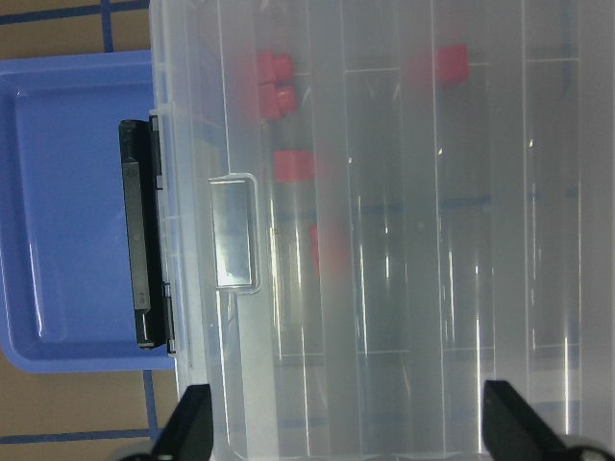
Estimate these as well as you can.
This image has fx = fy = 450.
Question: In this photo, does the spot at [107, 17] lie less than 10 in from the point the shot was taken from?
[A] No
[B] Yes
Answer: [A]

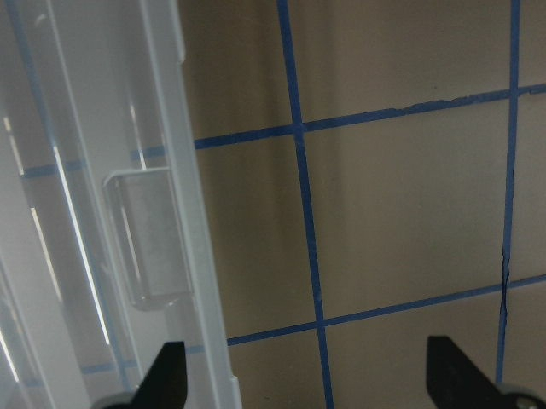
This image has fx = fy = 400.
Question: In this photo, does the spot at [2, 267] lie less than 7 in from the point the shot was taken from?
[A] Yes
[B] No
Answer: [B]

